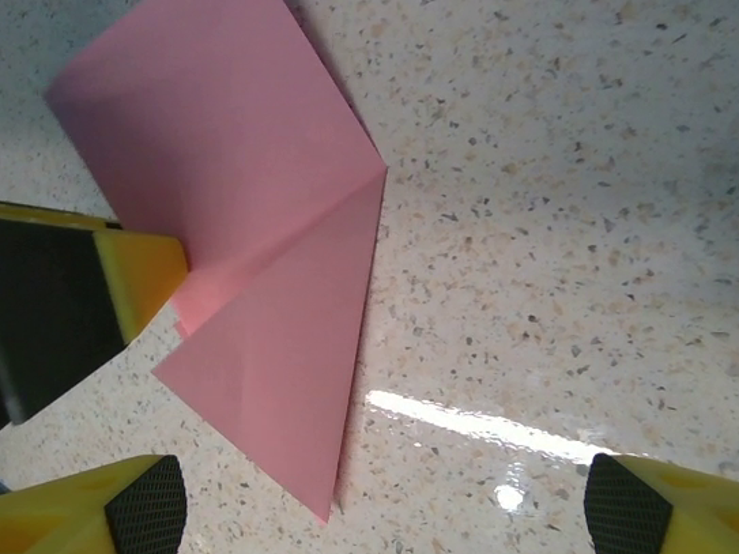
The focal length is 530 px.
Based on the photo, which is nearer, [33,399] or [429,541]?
[33,399]

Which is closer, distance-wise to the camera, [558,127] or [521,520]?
[558,127]

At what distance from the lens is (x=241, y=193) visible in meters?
0.20

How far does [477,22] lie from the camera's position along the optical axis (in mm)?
148

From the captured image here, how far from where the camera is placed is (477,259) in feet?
0.52

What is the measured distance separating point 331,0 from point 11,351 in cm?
14.3

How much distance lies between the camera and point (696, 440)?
5.10 inches

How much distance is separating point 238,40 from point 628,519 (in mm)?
185

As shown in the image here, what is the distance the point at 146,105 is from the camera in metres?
0.21

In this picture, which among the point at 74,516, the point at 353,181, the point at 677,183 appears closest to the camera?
the point at 74,516

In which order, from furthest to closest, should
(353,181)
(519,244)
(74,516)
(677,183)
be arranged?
(353,181) → (519,244) → (677,183) → (74,516)

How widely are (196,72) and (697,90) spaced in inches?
6.36

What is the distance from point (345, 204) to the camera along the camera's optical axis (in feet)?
0.59

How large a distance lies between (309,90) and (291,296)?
0.07 meters

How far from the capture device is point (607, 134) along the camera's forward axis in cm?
13.2

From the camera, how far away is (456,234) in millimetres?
160

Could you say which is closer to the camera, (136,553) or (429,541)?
(136,553)

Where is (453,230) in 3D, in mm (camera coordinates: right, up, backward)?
(25, 14, -160)

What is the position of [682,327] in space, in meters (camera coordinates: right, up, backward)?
(0.077, -0.012, -0.128)

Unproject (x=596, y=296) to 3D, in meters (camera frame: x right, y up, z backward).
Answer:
(0.060, -0.005, -0.139)

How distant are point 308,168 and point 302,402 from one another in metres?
0.09

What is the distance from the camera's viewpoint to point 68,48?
0.27 meters

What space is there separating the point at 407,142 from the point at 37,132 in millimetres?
241
